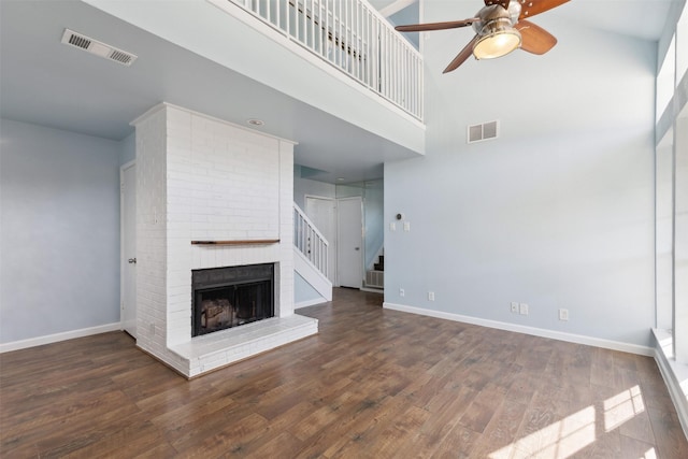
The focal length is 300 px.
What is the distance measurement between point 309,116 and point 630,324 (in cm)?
407

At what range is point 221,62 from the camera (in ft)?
7.11

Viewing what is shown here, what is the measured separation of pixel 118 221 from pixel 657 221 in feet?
20.6

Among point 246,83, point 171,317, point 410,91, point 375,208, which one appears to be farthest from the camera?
point 375,208

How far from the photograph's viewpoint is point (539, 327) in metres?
3.77

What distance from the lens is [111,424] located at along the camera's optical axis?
2037mm

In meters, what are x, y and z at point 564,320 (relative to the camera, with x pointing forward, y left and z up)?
(3.62, -2.63, -1.09)

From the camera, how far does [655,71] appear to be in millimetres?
3176

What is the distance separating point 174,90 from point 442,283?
13.3ft

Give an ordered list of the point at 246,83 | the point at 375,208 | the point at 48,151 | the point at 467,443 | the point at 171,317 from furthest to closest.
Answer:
the point at 375,208, the point at 48,151, the point at 171,317, the point at 246,83, the point at 467,443

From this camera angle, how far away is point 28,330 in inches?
133

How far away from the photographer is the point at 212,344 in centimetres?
300

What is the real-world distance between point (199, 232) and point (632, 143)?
473cm

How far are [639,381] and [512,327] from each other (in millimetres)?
1370

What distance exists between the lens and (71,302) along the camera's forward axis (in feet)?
12.0

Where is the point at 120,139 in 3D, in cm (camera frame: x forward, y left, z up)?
(397, 292, 118)

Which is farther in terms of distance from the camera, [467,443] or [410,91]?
[410,91]

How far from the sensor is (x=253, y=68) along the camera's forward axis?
235cm

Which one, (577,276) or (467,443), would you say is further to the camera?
(577,276)

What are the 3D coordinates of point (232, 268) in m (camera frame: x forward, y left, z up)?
(3.60, 1.32, -0.46)

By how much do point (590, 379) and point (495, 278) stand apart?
157cm

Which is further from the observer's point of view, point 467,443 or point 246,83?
point 246,83

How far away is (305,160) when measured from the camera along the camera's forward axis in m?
5.02
